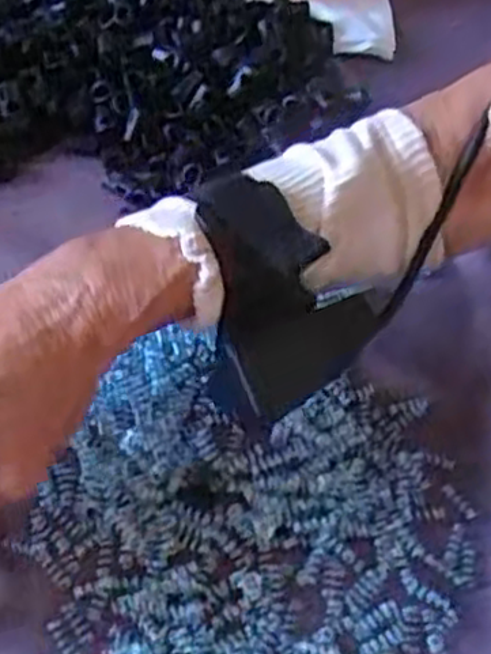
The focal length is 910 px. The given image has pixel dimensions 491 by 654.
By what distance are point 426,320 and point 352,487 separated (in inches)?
3.95

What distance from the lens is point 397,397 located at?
16.45 inches

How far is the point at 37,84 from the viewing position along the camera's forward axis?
0.474 meters

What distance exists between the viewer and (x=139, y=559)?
0.365 metres

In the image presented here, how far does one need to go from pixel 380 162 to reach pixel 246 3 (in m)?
0.221

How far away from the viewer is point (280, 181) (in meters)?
0.367

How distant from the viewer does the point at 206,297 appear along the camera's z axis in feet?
1.122

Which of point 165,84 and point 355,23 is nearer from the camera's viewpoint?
point 165,84

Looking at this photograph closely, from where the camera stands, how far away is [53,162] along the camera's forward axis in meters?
0.470

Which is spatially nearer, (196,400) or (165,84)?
(196,400)

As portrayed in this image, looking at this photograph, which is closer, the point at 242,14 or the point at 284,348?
the point at 284,348

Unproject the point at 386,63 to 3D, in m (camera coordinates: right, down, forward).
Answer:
(0.084, -0.156, 0.533)

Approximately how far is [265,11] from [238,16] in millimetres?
20

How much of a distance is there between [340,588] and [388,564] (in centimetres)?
2.2

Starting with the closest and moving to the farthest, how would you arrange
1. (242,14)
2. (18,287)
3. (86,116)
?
(18,287) < (86,116) < (242,14)

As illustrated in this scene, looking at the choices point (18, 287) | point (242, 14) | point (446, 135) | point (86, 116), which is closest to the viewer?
point (18, 287)

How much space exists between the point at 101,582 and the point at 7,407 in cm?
9.0

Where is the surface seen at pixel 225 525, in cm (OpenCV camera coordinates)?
(-0.8, 7.8, 37.4)

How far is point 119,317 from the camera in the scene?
1.074 ft

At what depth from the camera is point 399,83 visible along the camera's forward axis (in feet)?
1.718

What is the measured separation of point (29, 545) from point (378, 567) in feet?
0.452

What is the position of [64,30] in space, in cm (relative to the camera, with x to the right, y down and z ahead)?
(-10.1, -16.6, 49.6)

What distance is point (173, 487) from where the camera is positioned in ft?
1.251
